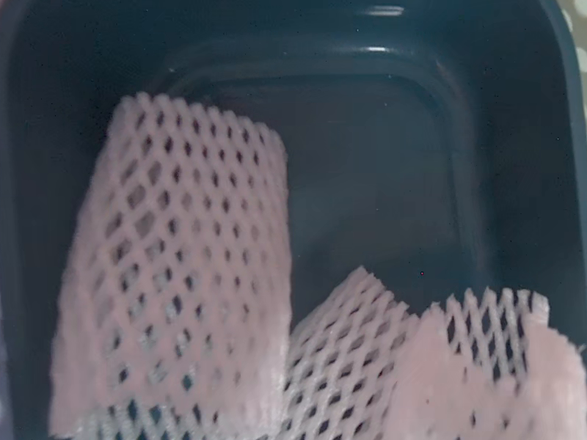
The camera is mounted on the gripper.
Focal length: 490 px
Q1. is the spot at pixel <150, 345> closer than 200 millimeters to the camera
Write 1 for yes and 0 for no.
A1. 1

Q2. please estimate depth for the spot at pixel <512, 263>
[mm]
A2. 179 millimeters

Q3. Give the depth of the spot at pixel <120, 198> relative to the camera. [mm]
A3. 159 millimeters

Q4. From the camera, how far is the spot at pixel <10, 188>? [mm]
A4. 142 millimeters

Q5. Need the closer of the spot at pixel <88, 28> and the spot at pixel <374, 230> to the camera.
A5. the spot at pixel <88, 28>

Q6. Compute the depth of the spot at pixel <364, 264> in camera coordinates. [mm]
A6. 199 millimeters

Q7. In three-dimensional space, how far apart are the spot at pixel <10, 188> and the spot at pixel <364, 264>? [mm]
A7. 115 millimeters

